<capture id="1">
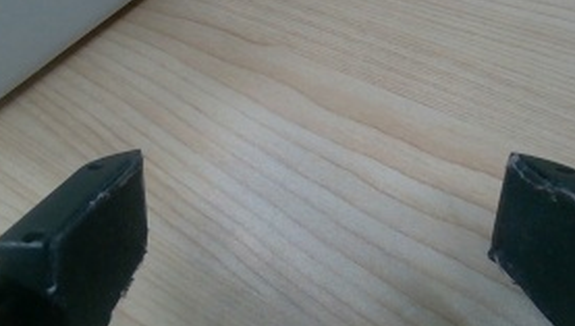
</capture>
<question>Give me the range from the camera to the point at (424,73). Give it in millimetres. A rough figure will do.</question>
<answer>169 millimeters</answer>
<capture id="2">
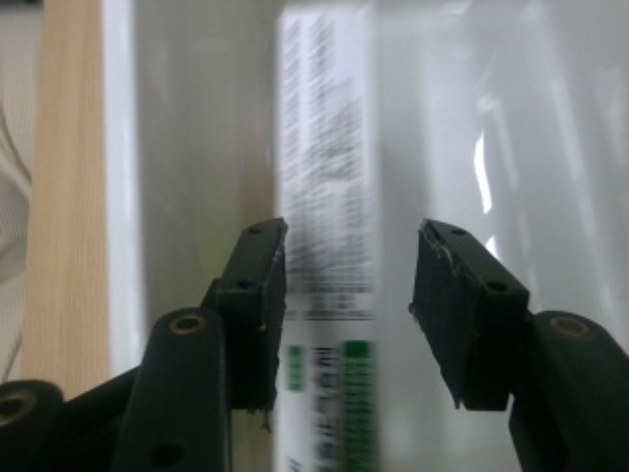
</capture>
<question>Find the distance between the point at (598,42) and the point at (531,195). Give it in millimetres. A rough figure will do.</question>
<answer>90 millimeters</answer>
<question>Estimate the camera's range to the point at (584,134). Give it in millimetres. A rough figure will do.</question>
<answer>213 millimeters</answer>
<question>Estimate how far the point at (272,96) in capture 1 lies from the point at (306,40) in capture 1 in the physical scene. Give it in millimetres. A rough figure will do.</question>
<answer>35 millimeters</answer>
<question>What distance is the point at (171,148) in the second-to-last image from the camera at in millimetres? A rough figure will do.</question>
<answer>154 millimeters</answer>
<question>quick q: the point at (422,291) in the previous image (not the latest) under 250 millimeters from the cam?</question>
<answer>yep</answer>
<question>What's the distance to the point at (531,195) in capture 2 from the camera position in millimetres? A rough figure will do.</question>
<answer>211 millimeters</answer>
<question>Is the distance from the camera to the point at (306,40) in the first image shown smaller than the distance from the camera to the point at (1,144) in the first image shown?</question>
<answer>nope</answer>
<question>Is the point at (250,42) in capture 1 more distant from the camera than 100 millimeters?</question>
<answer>yep</answer>
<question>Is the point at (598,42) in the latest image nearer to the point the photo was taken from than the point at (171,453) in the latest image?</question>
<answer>nope</answer>
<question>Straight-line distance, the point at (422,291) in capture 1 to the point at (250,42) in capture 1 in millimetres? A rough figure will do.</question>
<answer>119 millimeters</answer>
